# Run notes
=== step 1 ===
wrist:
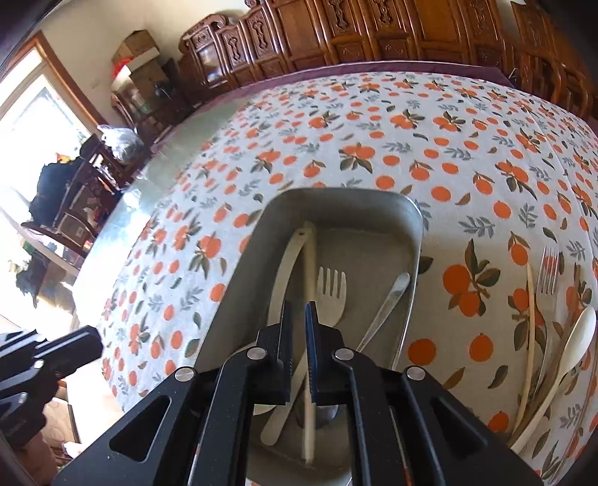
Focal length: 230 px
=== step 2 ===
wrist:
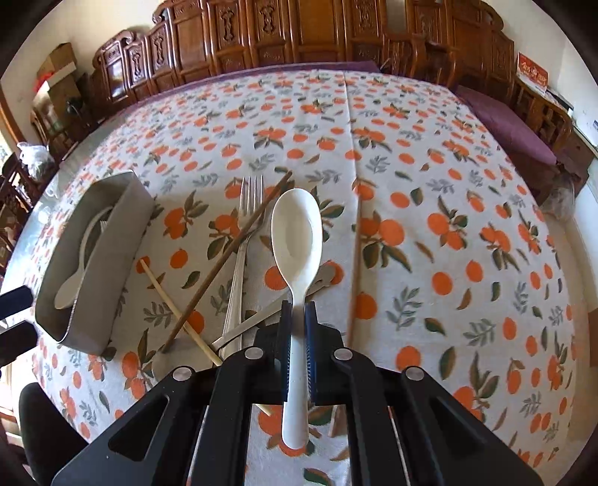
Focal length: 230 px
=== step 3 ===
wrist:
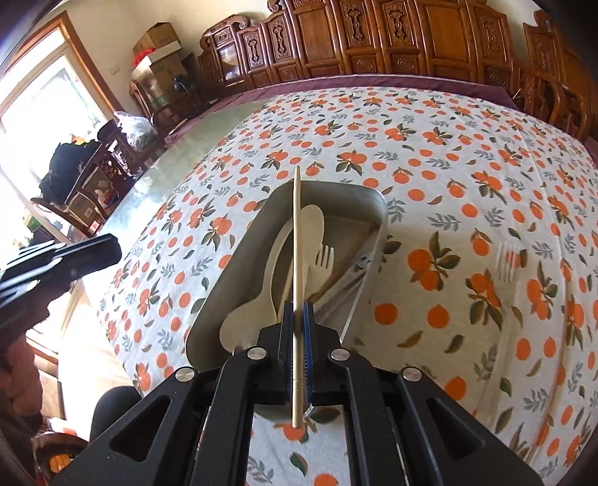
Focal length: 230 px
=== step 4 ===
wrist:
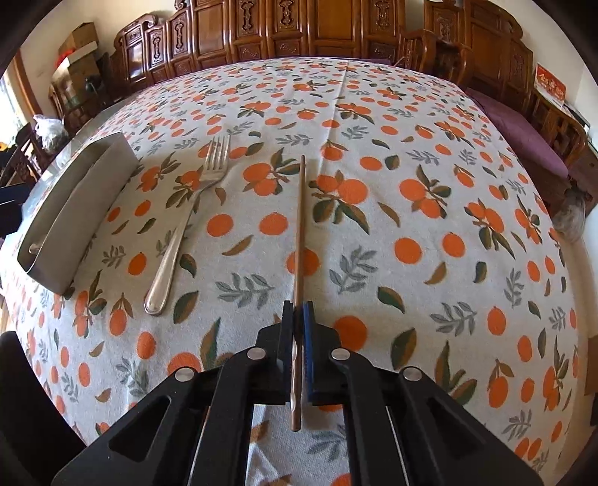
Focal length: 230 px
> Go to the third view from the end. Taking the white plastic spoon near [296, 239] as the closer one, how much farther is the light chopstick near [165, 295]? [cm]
The gap is 3.4 cm.
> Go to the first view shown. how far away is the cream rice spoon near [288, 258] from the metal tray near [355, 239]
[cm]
It's about 6.2 cm.
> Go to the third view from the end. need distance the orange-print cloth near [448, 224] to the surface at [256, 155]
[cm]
23.6 cm
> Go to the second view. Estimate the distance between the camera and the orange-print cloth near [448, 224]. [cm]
I'd say 19.2 cm.
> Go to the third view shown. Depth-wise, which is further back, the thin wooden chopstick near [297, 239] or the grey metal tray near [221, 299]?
The grey metal tray sits farther back.
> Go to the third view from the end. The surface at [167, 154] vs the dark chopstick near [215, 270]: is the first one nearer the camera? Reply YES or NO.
NO
